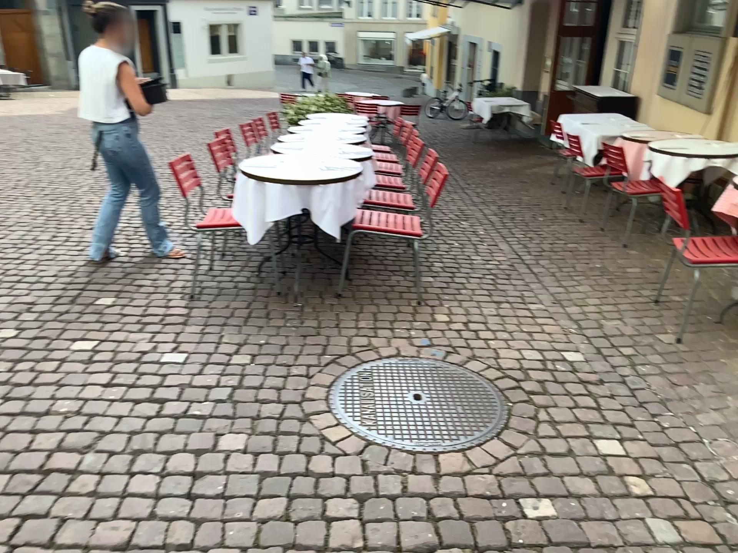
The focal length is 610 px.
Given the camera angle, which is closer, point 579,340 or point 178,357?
point 178,357

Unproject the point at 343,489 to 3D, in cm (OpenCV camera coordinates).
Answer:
(-6, 69, 198)

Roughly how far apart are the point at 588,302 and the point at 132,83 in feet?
10.4

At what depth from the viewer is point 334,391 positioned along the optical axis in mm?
2564

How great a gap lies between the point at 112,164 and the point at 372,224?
1.79 metres

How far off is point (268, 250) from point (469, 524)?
2716mm

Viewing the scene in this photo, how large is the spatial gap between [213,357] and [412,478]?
1.18 meters

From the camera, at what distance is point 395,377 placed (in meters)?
2.70

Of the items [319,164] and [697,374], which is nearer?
[697,374]

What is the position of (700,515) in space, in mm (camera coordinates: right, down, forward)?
(1055, 746, 1917)

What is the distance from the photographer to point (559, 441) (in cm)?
228

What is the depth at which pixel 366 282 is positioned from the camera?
3.92 meters

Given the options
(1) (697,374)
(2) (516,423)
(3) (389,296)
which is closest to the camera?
(2) (516,423)

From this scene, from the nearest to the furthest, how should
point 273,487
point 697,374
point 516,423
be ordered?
1. point 273,487
2. point 516,423
3. point 697,374

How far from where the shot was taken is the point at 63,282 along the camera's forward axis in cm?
367

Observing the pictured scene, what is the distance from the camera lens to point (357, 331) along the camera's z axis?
318cm

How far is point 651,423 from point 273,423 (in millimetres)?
1470

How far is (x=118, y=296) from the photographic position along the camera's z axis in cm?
348

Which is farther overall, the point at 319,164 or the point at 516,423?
the point at 319,164

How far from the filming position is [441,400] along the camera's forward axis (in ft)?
8.26

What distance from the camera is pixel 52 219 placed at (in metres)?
4.89

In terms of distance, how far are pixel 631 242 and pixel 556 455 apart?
3240mm

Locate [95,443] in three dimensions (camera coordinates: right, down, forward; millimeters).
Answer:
(-937, 584, 2150)
